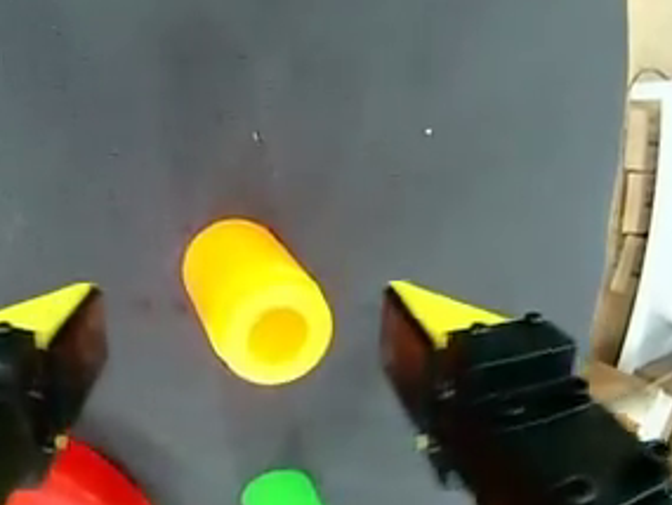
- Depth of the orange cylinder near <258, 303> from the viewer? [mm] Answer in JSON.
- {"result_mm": 106}
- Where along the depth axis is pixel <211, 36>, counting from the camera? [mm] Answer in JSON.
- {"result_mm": 132}
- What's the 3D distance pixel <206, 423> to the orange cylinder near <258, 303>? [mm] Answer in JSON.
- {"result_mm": 82}
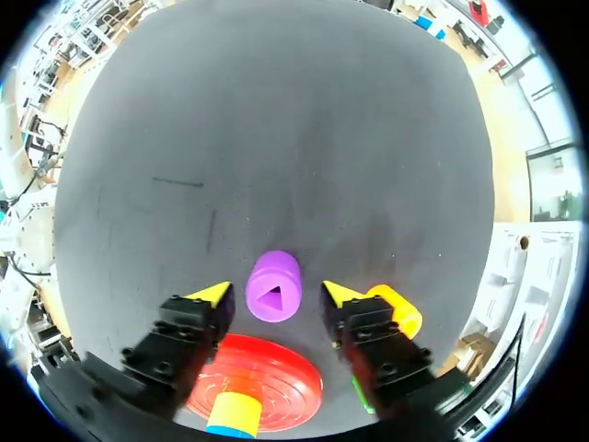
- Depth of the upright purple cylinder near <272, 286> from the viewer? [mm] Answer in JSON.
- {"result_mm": 100}
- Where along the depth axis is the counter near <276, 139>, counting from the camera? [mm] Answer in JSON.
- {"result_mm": 146}
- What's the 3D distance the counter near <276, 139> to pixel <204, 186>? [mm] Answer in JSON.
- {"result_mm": 69}
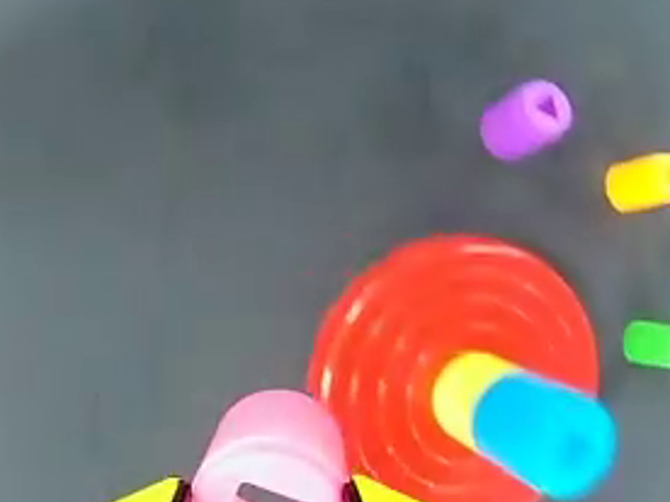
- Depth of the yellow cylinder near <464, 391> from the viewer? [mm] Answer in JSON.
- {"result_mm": 229}
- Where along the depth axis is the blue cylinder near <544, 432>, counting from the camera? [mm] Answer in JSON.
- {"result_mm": 170}
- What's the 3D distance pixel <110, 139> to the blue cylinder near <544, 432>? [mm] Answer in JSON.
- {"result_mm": 260}
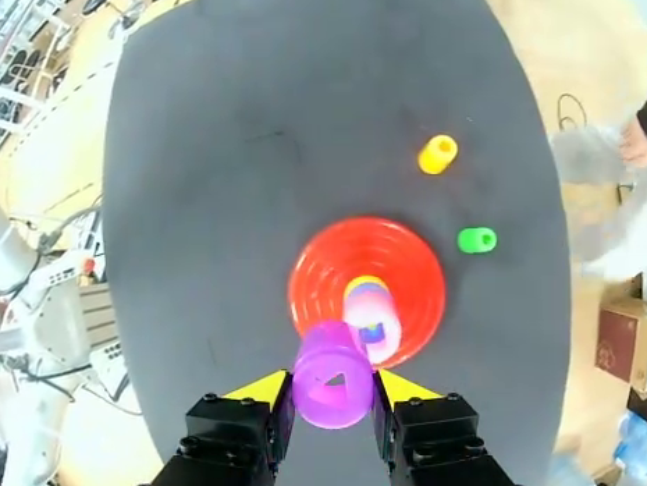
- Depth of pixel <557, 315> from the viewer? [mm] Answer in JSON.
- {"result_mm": 284}
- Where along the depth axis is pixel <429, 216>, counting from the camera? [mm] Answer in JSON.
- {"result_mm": 318}
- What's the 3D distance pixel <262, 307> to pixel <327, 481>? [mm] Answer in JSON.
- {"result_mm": 278}
